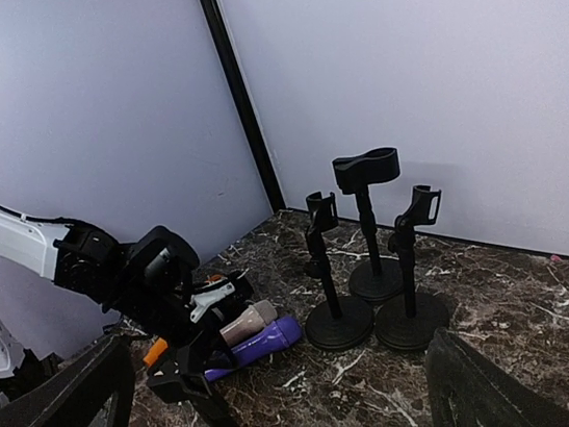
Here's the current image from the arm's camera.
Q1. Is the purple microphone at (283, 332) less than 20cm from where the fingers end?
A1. No

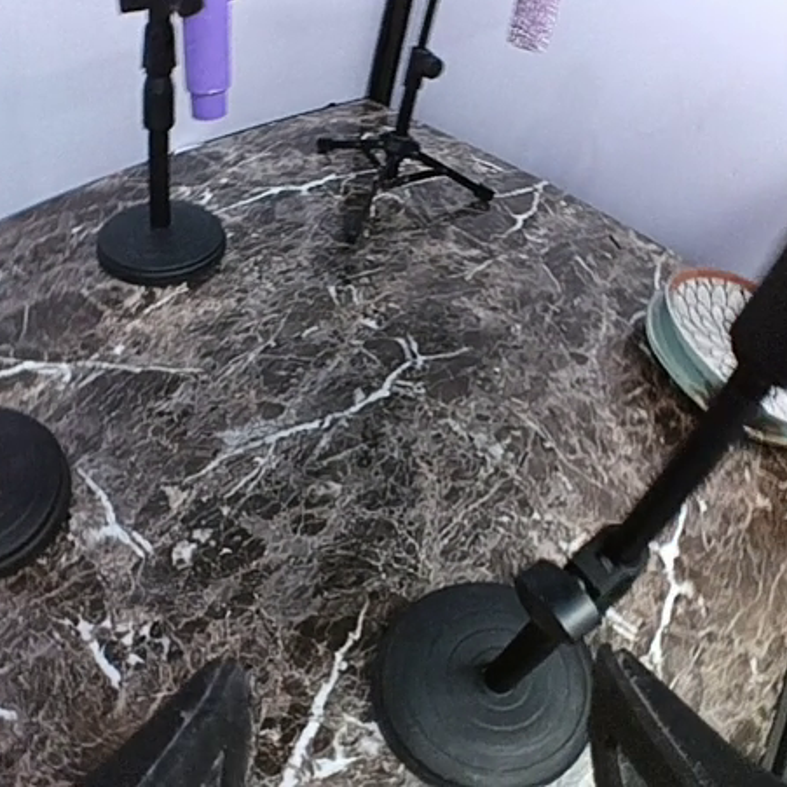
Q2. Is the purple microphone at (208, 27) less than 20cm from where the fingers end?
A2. No

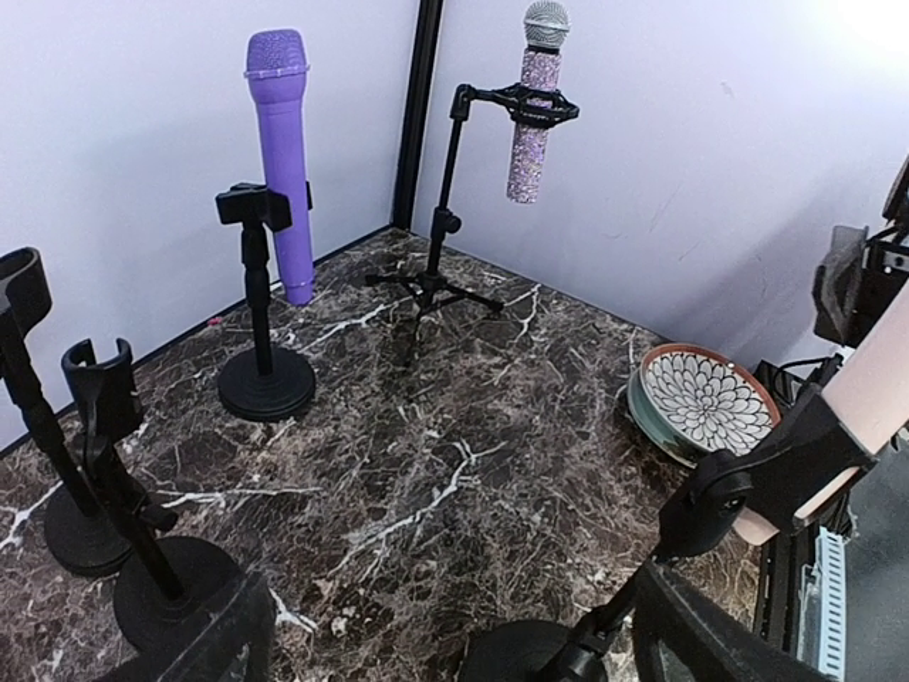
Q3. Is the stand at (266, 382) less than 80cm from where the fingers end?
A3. Yes

